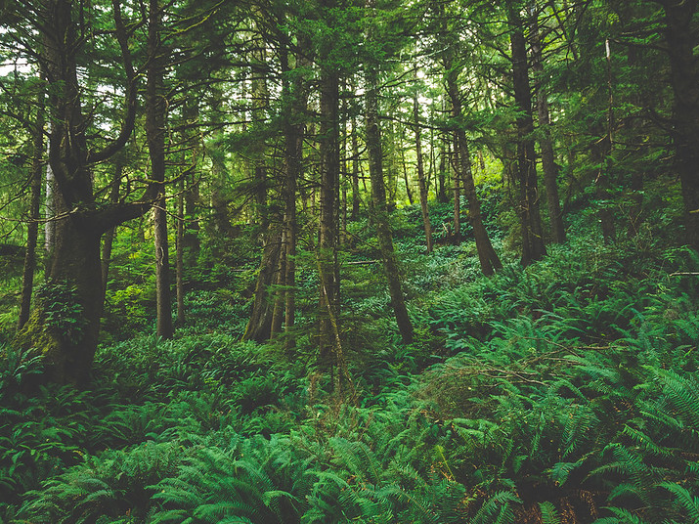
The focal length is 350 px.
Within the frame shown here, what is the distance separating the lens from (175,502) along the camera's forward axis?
3.44 m

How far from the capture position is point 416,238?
75.9ft

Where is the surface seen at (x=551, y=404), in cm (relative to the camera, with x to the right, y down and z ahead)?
(191, 134, 332)

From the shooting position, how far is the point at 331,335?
6.00 m

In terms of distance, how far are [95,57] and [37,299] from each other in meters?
5.28

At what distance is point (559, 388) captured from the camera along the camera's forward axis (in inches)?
160

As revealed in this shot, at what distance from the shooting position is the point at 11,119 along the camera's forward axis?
770 cm

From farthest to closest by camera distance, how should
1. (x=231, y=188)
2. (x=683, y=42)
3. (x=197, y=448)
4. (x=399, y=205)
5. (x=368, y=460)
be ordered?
(x=399, y=205)
(x=231, y=188)
(x=683, y=42)
(x=197, y=448)
(x=368, y=460)

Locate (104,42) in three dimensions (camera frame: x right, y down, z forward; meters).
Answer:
(-5.41, -4.84, 7.60)

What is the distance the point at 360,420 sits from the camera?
184 inches

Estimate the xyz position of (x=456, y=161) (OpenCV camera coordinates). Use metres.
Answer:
(4.20, -3.96, 13.83)

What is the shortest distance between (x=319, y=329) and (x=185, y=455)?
2.78 meters

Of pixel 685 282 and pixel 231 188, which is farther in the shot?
pixel 231 188

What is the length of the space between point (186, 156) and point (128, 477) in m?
11.2

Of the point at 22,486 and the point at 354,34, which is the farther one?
the point at 354,34

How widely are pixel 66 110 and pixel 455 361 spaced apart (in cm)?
758

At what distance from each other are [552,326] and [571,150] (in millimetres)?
3613

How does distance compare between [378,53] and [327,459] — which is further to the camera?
[378,53]

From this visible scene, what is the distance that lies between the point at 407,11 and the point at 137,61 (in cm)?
664

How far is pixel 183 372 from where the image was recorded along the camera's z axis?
8057 millimetres

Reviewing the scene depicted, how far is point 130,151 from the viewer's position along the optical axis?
8.22 metres

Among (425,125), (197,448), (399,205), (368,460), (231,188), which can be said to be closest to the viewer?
(368,460)

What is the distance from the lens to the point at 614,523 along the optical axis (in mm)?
2095
